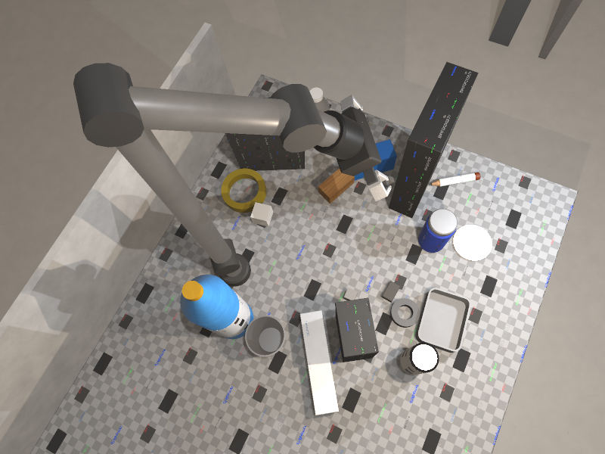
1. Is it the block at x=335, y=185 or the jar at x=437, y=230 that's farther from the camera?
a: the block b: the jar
a: the block
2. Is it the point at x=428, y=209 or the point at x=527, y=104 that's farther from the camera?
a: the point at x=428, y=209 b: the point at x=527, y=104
b: the point at x=527, y=104
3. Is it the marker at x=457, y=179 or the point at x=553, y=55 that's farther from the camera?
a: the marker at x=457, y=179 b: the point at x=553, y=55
b: the point at x=553, y=55
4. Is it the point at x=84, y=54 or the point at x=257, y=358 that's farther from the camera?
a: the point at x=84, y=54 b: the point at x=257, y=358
a: the point at x=84, y=54
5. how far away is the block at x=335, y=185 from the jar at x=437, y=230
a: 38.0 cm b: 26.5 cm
b: 26.5 cm
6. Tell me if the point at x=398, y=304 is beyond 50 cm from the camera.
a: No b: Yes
b: Yes
